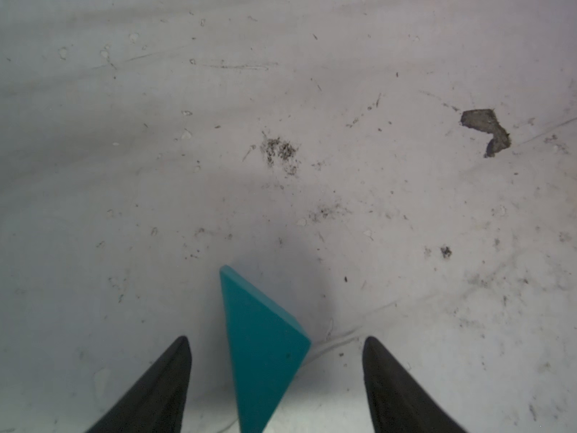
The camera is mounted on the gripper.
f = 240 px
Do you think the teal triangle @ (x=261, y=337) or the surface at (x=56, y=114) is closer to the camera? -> The teal triangle @ (x=261, y=337).
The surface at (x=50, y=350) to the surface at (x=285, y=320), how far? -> About 4 inches.
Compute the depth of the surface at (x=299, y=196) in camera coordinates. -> About 5 inches.
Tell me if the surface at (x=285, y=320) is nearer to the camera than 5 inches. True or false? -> True.
